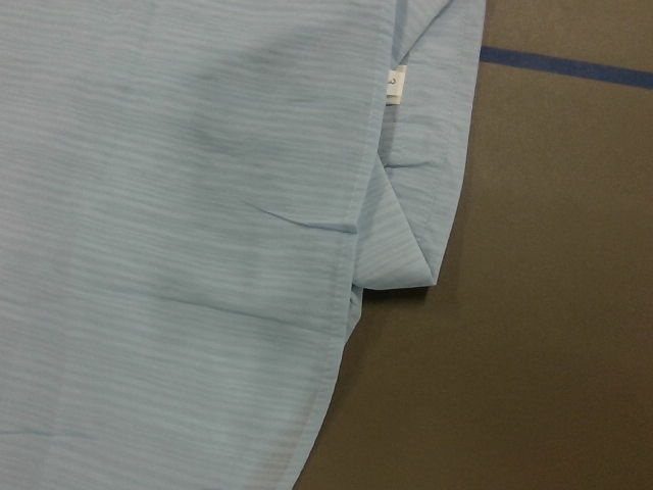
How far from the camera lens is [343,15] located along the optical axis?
27.8 centimetres

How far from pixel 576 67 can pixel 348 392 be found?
22.2 cm

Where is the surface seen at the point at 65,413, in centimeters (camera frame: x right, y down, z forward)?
(-13.9, 9.1, 25.0)

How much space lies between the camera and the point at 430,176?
26.2 cm

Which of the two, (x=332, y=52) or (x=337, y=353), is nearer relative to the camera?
(x=337, y=353)

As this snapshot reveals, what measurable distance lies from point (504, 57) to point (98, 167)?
245mm

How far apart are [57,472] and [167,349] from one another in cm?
8.3

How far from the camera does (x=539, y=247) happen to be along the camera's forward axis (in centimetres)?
25.2

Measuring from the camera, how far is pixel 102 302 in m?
0.262

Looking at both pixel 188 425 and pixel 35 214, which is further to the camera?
pixel 35 214

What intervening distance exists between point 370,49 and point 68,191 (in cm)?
19.5

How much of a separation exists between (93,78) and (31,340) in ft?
0.521

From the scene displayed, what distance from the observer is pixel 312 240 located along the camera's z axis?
260mm

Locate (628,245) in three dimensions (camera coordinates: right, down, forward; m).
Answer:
(0.159, 0.001, 0.249)

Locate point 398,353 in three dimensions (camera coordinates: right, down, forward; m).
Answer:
(0.037, 0.058, 0.248)

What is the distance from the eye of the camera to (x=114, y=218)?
0.271 meters

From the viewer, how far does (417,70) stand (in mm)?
272

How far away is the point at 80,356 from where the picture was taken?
256 millimetres

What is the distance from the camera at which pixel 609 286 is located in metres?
0.246

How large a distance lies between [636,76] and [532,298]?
0.141 meters
